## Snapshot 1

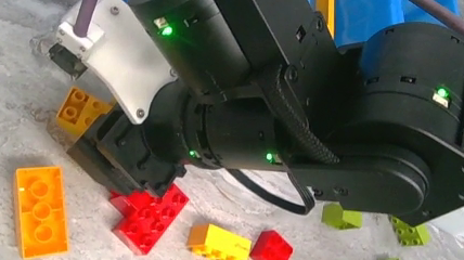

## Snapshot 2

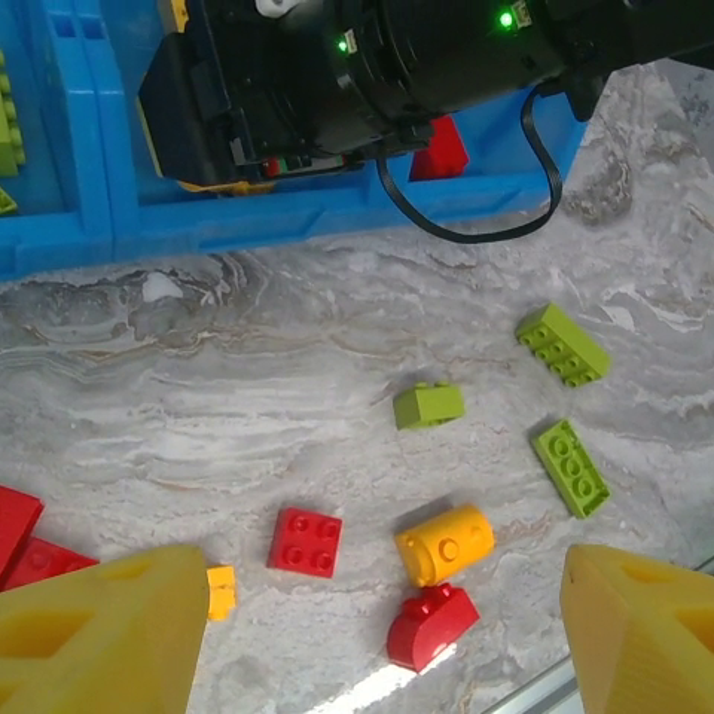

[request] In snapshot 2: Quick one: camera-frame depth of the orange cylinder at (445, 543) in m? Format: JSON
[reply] {"estimate_m": 0.325}
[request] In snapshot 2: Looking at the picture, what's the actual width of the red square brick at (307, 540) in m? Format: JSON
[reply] {"estimate_m": 0.035}
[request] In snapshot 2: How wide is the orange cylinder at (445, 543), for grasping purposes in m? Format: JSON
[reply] {"estimate_m": 0.033}
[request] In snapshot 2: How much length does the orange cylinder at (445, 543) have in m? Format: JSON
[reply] {"estimate_m": 0.055}
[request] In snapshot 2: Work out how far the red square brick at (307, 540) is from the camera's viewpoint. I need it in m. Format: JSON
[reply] {"estimate_m": 0.308}
